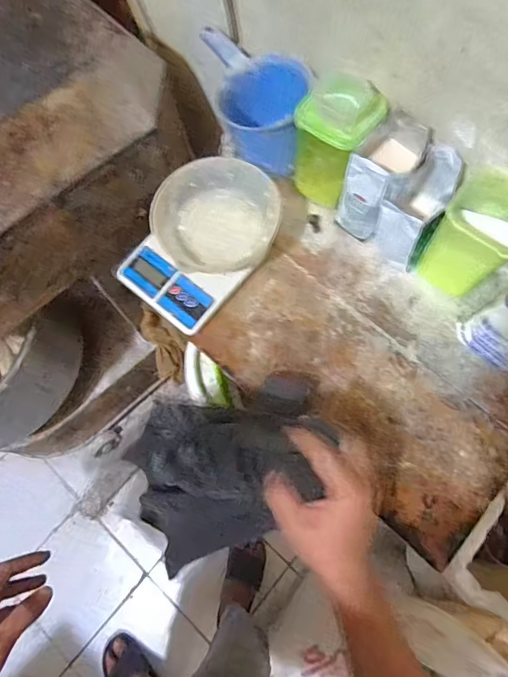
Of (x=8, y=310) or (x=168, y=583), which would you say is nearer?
(x=8, y=310)

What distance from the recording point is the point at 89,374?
3.982ft

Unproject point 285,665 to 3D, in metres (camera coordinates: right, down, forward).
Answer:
(0.087, 0.911, 1.281)

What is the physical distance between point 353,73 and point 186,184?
262 millimetres

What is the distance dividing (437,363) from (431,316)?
6.7cm

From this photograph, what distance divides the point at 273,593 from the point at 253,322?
1051 mm

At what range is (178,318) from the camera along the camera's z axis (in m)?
0.619

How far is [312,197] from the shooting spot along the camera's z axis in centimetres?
67.6

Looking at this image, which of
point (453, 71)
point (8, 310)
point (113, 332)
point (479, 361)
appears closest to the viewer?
point (453, 71)

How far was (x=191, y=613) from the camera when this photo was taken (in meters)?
1.352

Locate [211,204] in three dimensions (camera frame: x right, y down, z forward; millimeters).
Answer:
(-61, -196, 631)

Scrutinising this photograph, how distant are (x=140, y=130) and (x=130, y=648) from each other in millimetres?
1377

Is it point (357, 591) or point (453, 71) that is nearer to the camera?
point (357, 591)

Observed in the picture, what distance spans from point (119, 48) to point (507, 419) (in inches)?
28.81

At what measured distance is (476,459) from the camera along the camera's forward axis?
1.876ft

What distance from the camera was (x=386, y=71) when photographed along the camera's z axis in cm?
51.4

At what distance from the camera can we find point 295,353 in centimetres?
61.4

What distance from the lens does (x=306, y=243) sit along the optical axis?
0.660m

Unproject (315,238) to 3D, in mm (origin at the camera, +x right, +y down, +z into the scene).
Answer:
(94, -154, 666)

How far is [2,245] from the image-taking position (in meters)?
0.644

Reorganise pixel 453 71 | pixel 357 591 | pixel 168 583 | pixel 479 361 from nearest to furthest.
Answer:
1. pixel 357 591
2. pixel 453 71
3. pixel 479 361
4. pixel 168 583

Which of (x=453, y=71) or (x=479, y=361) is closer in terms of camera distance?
(x=453, y=71)

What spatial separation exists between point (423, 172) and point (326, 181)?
131 mm
